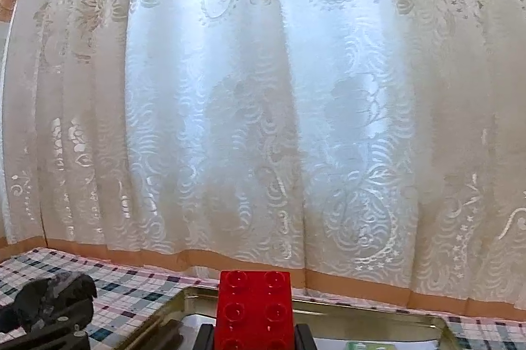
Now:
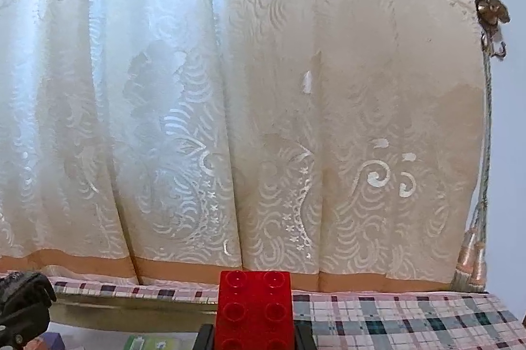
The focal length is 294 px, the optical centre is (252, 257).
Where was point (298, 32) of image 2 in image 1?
[478, 91]
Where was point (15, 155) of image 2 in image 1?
[178, 149]
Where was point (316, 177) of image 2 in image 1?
[483, 217]
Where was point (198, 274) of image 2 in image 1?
[372, 291]
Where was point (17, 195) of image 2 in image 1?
[176, 191]
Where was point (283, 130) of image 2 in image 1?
[464, 174]
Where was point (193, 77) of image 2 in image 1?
[399, 114]
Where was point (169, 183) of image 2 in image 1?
[365, 205]
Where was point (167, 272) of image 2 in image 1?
[340, 287]
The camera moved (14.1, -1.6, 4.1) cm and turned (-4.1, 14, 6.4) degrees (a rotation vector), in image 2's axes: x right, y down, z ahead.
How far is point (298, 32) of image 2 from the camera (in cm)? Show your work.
Match in image 1: (478, 91)
Lens distortion: too large to triangulate
Estimated depth ≈ 23.2 cm
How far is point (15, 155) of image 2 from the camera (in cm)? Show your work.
Match in image 1: (178, 149)
Lens distortion: too large to triangulate
Estimated depth ≈ 32.6 cm
